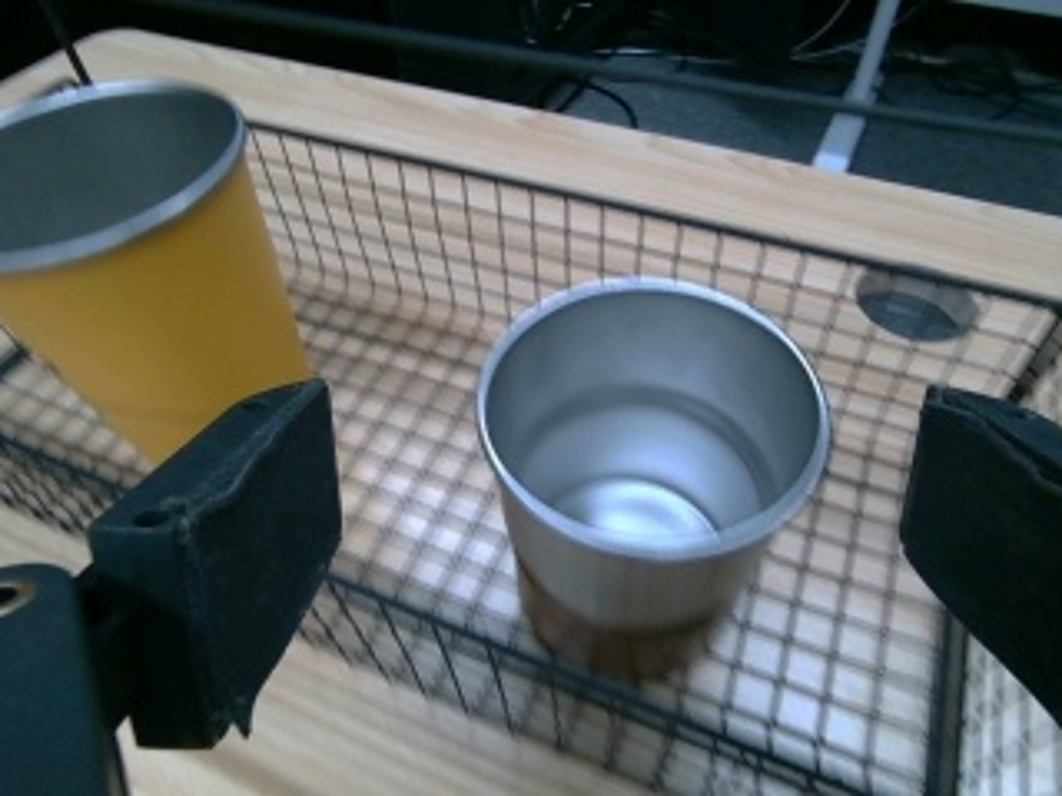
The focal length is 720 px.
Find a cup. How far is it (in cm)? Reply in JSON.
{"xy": [655, 412], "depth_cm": 22.2}
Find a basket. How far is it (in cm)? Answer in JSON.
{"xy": [841, 698], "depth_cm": 20.1}
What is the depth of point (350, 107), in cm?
42.2
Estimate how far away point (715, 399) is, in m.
0.208
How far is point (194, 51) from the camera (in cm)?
47.4
